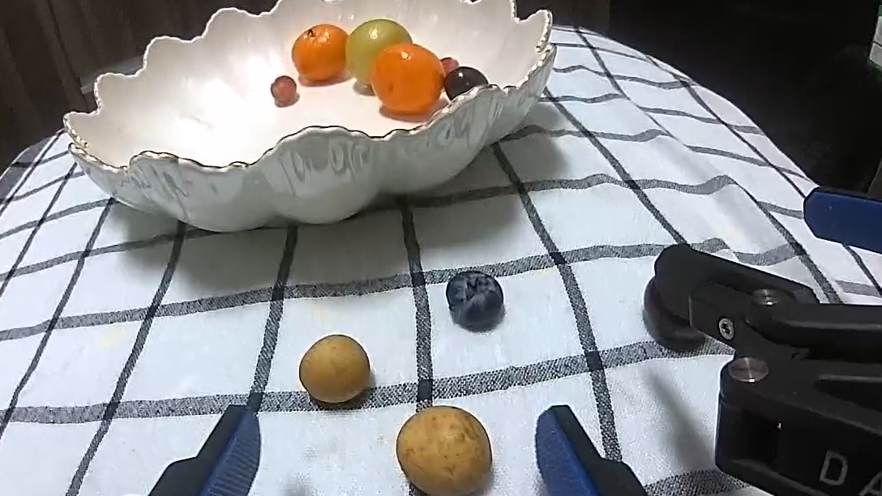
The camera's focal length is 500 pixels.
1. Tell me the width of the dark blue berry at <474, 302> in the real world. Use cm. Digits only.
2.1
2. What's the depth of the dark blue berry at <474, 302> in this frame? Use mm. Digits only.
177
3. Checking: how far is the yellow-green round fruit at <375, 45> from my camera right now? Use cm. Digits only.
30.0
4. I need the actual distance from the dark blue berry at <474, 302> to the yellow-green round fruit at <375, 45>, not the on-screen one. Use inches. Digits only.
8.2
